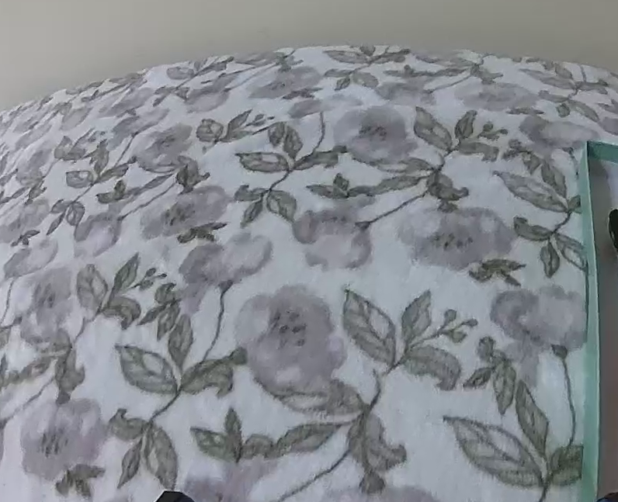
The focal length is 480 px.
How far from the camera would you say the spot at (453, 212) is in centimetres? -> ~32 centimetres
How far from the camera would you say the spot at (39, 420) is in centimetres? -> ~28 centimetres
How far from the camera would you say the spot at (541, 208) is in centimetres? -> ~31 centimetres
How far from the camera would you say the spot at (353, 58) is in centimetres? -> ~50 centimetres
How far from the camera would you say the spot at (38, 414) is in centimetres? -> ~28 centimetres
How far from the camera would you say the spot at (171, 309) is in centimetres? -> ~31 centimetres
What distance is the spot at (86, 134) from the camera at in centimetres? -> ~53 centimetres
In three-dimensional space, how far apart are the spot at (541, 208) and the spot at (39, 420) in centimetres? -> ~38 centimetres
